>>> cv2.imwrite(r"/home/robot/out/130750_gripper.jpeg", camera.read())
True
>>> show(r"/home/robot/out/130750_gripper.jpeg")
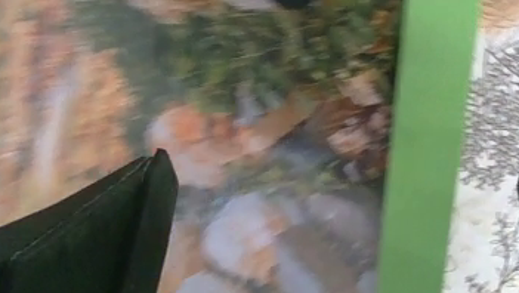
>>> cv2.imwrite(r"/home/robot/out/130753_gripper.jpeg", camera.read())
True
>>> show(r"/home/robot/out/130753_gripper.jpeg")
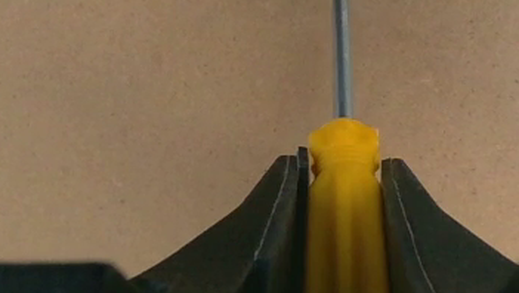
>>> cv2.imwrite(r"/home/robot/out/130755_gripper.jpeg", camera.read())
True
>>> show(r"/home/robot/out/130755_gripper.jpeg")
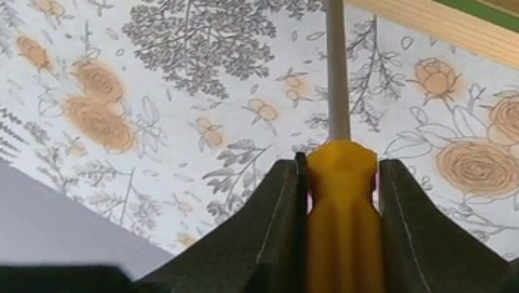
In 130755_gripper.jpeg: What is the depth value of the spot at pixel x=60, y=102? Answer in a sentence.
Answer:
Its depth is about 0.388 metres.
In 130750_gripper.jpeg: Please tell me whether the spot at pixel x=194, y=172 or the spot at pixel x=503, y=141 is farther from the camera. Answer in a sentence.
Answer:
It would be the spot at pixel x=503, y=141.
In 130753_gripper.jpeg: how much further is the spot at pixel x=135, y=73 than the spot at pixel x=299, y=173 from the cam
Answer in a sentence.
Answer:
It's 0.127 metres deeper.
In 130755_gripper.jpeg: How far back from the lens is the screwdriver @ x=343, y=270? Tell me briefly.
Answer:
Roughly 0.110 metres.
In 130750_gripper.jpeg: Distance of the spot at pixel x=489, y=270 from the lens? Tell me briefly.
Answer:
Looks like 0.289 metres.
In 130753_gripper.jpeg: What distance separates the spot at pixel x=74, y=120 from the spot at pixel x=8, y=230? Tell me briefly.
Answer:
Roughly 0.063 metres in a straight line.
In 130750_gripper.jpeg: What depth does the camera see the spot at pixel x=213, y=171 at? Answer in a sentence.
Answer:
The camera is 0.216 metres from the spot at pixel x=213, y=171.
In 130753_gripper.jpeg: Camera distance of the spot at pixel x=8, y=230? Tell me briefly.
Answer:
About 0.298 metres from the camera.
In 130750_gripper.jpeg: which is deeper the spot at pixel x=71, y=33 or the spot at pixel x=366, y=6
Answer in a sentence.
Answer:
The spot at pixel x=71, y=33 is further.
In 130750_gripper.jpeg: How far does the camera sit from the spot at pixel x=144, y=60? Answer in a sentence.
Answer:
The spot at pixel x=144, y=60 sits about 0.213 metres away.
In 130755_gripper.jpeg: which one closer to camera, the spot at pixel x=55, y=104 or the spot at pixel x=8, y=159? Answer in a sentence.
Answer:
The closer one is the spot at pixel x=55, y=104.
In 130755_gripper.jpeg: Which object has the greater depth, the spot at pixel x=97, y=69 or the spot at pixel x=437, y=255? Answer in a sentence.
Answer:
The spot at pixel x=97, y=69, it's more distant.
